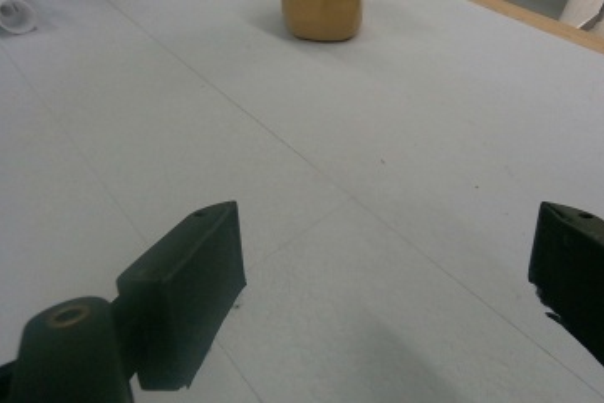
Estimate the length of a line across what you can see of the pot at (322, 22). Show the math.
Physical size ≈ 6.3 cm
Edges: (286, 20), (361, 20)
Size in pixels = 361 - 286 = 75 px
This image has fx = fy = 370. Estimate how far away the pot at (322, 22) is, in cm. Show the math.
Depth = focal length · physical size / size in pixels = 370 · 6.3 / 75 = 31.1 cm
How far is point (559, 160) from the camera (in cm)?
23.1
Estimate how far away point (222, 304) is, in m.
0.085
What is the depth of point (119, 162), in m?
0.202
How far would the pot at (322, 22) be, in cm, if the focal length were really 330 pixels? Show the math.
Depth = focal length · physical size / size in pixels = 330 · 6.3 / 75 = 27.7 cm
